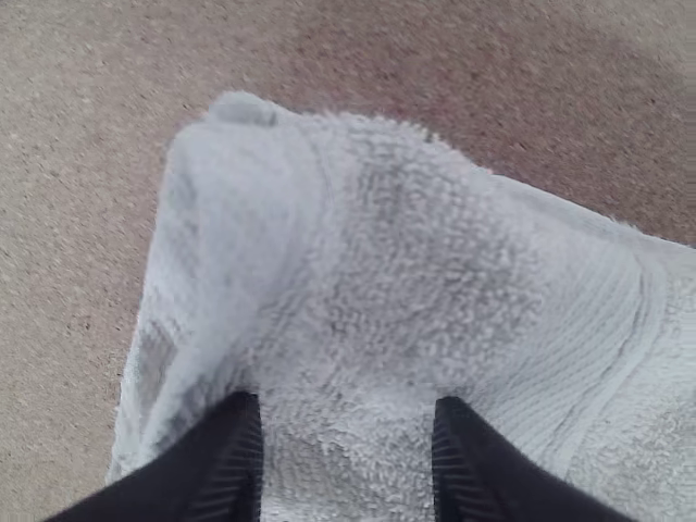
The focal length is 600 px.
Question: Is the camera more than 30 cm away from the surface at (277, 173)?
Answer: No

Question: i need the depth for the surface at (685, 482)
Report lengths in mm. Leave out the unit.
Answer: 145

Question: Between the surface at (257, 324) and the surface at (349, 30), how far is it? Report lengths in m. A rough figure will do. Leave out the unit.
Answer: 0.07

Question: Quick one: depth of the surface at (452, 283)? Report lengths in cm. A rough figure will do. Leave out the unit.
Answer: 13

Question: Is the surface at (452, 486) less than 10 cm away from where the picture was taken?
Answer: Yes

